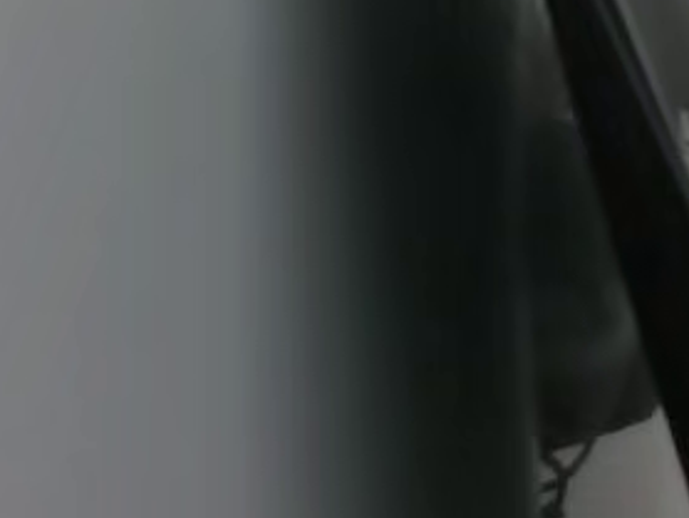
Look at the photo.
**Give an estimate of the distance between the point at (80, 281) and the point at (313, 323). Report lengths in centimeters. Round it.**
3 centimeters.

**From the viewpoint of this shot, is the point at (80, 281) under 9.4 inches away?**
Yes.

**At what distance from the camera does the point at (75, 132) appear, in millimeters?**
165 millimeters.

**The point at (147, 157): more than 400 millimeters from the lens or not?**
No.

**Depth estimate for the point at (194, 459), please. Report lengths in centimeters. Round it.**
16 centimeters.

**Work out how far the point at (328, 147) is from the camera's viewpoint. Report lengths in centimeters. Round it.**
20 centimeters.

